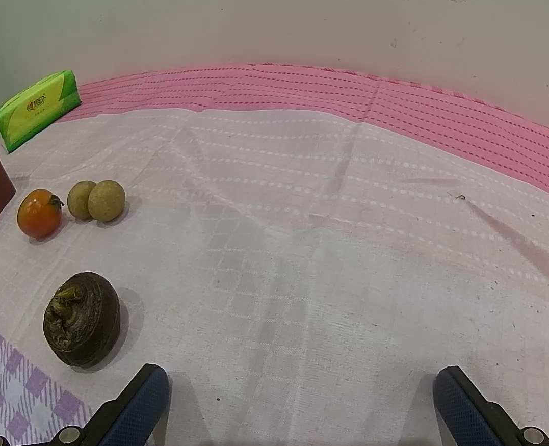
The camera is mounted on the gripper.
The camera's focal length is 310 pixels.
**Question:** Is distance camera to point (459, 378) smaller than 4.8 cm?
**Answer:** no

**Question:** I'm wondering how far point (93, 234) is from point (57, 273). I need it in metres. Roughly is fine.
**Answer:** approx 0.03 m

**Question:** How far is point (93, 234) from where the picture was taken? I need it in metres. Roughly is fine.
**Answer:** I'd say 0.17 m.

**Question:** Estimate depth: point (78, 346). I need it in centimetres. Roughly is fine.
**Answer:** Estimated at 10 cm.

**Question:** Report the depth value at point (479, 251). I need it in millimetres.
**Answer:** 142 mm or so.

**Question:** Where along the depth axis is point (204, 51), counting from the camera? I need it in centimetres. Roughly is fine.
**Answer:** Roughly 39 cm from the viewpoint.

